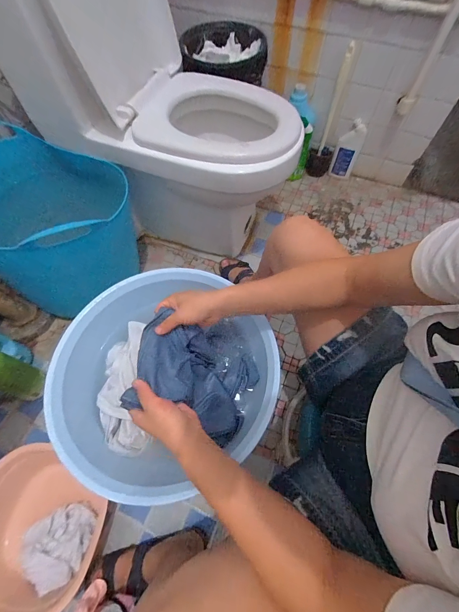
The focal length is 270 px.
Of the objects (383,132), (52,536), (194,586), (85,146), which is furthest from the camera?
(383,132)

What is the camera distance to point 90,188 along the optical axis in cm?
82.8

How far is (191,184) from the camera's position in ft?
2.135

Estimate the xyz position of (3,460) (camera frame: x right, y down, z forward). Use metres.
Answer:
(-0.479, 0.327, 0.606)

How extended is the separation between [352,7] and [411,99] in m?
0.312

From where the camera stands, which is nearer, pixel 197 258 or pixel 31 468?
pixel 31 468

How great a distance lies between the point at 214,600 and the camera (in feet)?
0.883

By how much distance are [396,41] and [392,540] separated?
1.214 meters

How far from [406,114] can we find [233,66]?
60.0cm

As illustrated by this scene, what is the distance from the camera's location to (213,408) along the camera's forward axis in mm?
512

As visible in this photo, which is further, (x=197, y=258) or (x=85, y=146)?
(x=197, y=258)

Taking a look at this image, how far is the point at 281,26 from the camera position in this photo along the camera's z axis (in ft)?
2.575

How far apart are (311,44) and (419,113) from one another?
0.425 metres

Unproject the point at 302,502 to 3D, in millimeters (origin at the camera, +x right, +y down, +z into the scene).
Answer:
(102, 272, 387)

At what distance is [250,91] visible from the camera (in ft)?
2.232

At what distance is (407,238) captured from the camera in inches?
39.19

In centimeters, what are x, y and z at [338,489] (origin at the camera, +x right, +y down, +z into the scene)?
(15.4, 25.7, 39.0)

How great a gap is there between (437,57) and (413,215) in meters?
0.490

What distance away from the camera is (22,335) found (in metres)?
0.836

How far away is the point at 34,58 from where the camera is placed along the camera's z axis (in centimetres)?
52.6

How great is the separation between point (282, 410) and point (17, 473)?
623 millimetres

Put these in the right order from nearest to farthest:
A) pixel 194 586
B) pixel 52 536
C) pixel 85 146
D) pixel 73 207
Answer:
pixel 194 586 → pixel 52 536 → pixel 85 146 → pixel 73 207

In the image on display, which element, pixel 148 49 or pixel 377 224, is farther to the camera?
pixel 377 224
